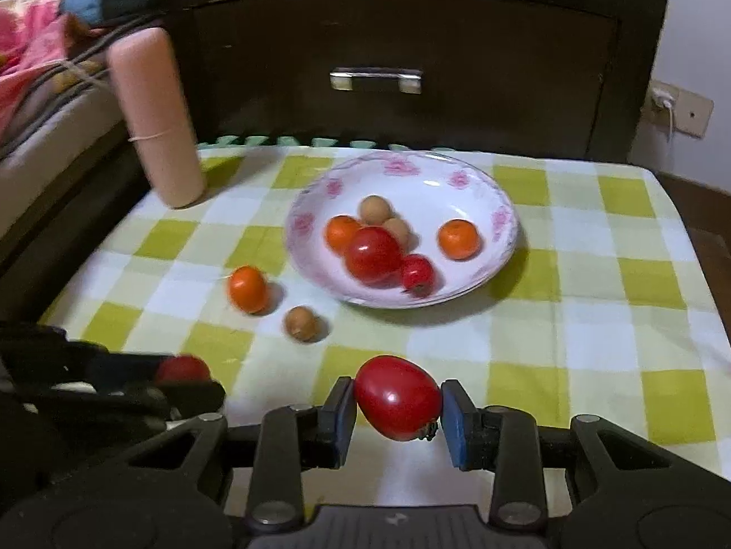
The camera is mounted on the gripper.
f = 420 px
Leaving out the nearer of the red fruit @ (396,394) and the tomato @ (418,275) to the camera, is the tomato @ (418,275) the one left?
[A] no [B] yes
[B] yes

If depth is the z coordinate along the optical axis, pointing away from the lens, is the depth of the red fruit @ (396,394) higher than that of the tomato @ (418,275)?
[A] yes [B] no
[B] no

